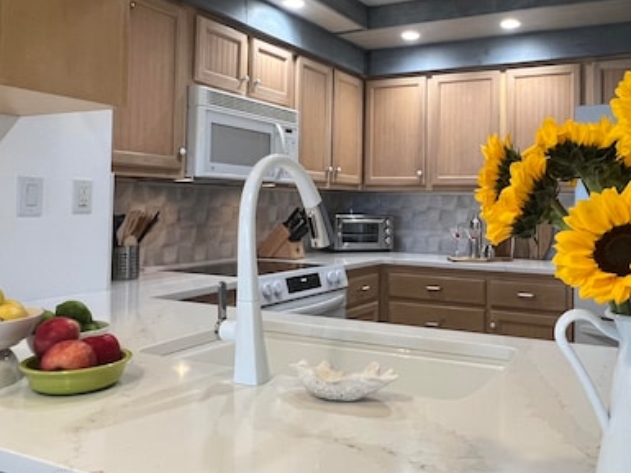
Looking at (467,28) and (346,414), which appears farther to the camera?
(467,28)

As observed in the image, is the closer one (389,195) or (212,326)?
(212,326)

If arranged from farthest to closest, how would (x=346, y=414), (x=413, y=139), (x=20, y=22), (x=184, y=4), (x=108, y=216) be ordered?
(x=413, y=139), (x=184, y=4), (x=108, y=216), (x=20, y=22), (x=346, y=414)

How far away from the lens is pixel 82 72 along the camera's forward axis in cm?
162

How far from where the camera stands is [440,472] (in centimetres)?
74

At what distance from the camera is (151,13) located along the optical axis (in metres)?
2.58

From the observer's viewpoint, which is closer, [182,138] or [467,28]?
[182,138]

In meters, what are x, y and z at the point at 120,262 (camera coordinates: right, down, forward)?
(-0.77, 0.10, 2.56)

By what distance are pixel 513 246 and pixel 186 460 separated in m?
3.28

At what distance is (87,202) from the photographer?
7.02ft

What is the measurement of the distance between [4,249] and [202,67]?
1.28m

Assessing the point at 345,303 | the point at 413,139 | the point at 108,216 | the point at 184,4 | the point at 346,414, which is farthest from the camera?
the point at 413,139

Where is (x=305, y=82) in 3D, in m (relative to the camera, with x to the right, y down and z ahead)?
(-0.05, -0.90, 3.50)

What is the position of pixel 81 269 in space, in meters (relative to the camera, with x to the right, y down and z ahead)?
(-0.77, 0.10, 2.15)

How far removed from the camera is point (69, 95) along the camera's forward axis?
1.60m

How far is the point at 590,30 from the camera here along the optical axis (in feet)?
10.4

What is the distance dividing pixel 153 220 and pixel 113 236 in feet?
0.54

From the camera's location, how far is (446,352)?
138 cm

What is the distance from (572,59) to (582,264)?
319cm

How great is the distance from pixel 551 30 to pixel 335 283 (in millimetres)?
1924

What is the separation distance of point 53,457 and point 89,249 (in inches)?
56.0

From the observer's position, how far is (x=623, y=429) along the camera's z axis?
0.60 metres

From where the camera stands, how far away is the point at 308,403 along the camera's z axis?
1018mm
